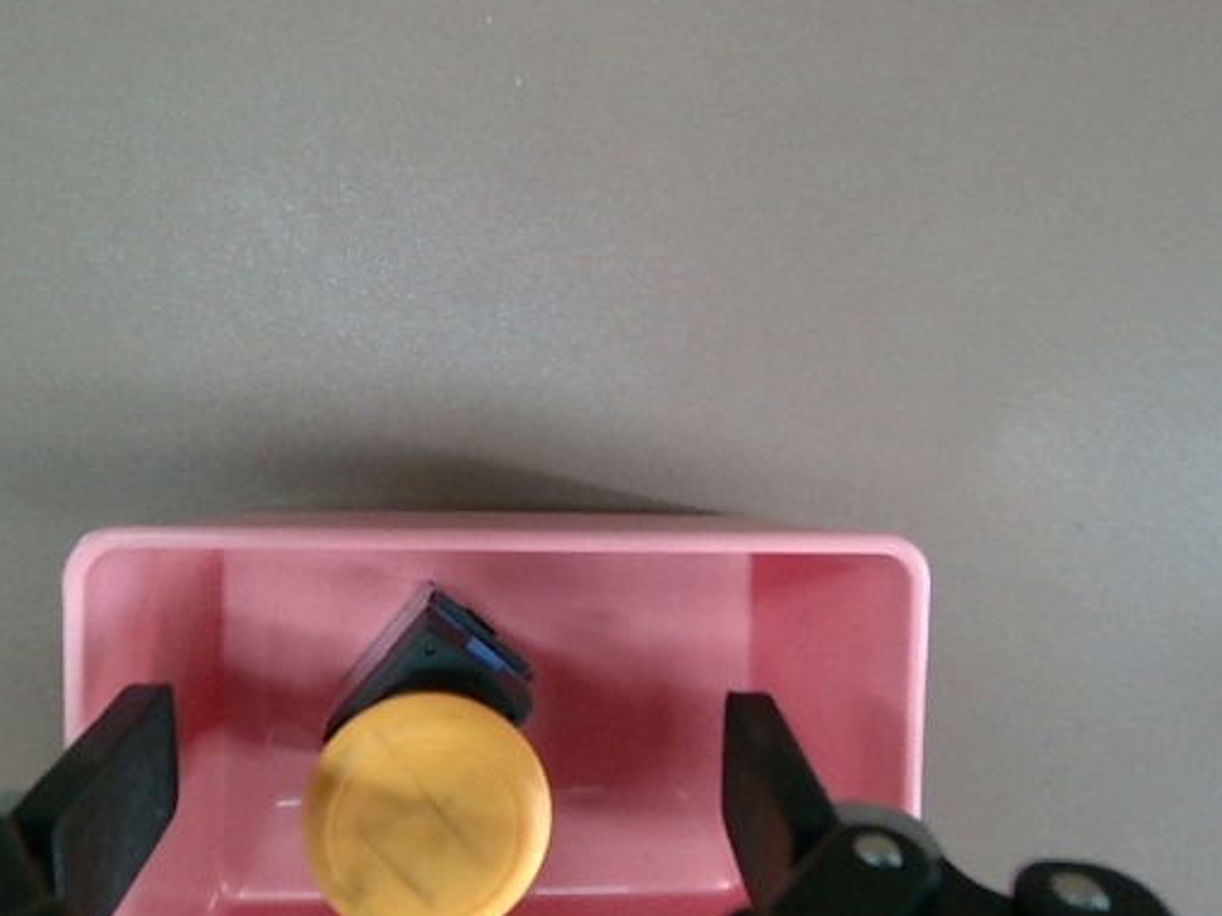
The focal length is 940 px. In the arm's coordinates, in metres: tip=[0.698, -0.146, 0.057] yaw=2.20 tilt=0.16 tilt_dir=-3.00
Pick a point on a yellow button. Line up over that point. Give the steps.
Yellow button: at (430, 794)
Going straight down, the gripper lands at: (458, 714)
Error right in the image ≈ -0.005 m
Error up in the image ≈ -0.005 m
Image right, in the arm's axes = (cos(yaw), sin(yaw)) = (cos(2.20), sin(2.20)) = (-0.589, 0.808)
Image up, in the arm's axes = (-sin(yaw), cos(yaw)) = (-0.808, -0.589)
Move = error right · image right + error up · image up = -0.005 · (-0.589, 0.808) + (-0.005) · (-0.808, -0.589) = (0.007, -0.001) m
Target = tip + move = (0.698, -0.146) + (0.007, -0.001) = (0.705, -0.147) m
Length of the move = √(0.007² + (-0.001)²) = 0.007 m
Lined up to begin with (within 0.02 m)? 0.007 < 0.02, so yes
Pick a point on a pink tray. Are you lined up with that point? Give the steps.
Pink tray: at (639, 618)
Going straight down, the gripper lands at: (458, 714)
Error right in the image ≈ 0.045 m
Error up in the image ≈ 0.002 m
Image right, in the arm's axes = (cos(yaw), sin(yaw)) = (cos(2.20), sin(2.20)) = (-0.589, 0.808)
Image up, in the arm's axes = (-sin(yaw), cos(yaw)) = (-0.808, -0.589)
Move = error right · image right + error up · image up = 0.045 · (-0.589, 0.808) + 0.002 · (-0.808, -0.589) = (-0.028, 0.035) m
Target = tip + move = (0.698, -0.146) + (-0.028, 0.035) = (0.670, -0.111) m
Length of the move = √((-0.028)² + 0.035²) = 0.045 m
Lined up (within 0.02 m)? 0.045 ≥ 0.02, so no
